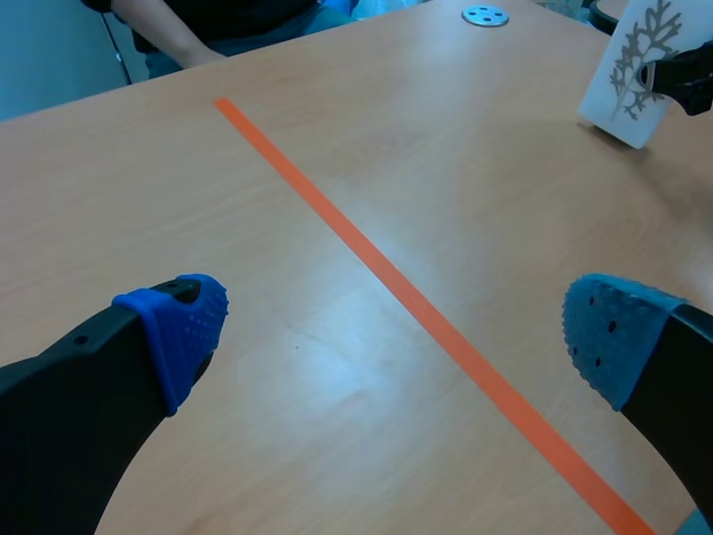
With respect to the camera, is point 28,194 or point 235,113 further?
point 235,113

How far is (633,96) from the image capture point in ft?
1.559

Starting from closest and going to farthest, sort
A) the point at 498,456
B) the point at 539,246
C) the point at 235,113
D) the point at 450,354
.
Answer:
the point at 498,456, the point at 450,354, the point at 539,246, the point at 235,113

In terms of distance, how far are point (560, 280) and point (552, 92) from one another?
331 millimetres

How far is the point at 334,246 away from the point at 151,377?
32.2 centimetres

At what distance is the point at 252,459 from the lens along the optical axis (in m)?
0.289

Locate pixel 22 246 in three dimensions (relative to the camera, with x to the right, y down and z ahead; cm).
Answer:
(-29.9, -1.8, 40.1)

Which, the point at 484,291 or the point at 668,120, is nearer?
the point at 484,291

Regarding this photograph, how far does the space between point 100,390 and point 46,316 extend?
1.131ft

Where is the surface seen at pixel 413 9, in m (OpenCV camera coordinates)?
(0.096, -0.430, 0.752)

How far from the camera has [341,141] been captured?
512 mm

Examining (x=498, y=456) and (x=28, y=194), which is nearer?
(x=498, y=456)

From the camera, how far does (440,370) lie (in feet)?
1.089

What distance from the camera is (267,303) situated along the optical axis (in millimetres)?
369

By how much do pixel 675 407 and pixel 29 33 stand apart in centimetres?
114.7

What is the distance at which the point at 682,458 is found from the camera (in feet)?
0.266

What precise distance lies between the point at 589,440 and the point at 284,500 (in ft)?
0.677

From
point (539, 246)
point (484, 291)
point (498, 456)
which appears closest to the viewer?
point (498, 456)

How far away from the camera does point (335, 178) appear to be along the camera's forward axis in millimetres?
470

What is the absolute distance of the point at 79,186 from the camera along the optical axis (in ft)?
1.489

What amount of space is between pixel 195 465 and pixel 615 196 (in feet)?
1.509

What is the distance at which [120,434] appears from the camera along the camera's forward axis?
83 mm

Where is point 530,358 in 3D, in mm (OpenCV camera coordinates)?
(133, 69, 340)
